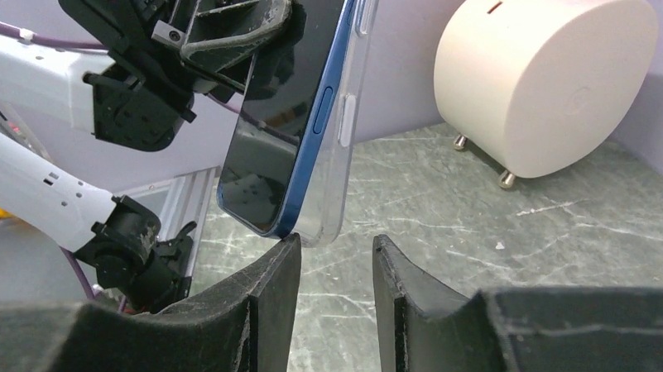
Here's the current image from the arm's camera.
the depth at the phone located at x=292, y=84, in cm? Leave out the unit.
14.5
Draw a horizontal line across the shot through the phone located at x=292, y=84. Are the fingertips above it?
no
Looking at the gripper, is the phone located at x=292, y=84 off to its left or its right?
left
